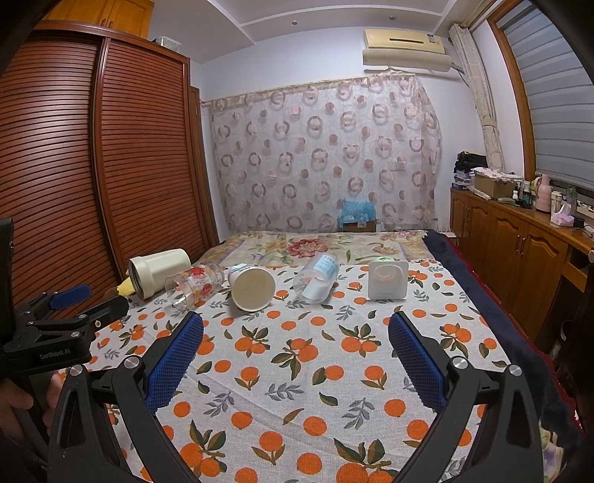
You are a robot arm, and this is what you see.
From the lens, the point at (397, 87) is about 161 cm away.
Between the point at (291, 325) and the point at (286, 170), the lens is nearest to the point at (291, 325).
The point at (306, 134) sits 201 cm from the camera.
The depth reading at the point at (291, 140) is 206 cm.
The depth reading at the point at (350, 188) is 212 cm.
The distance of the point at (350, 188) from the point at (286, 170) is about 65 cm.
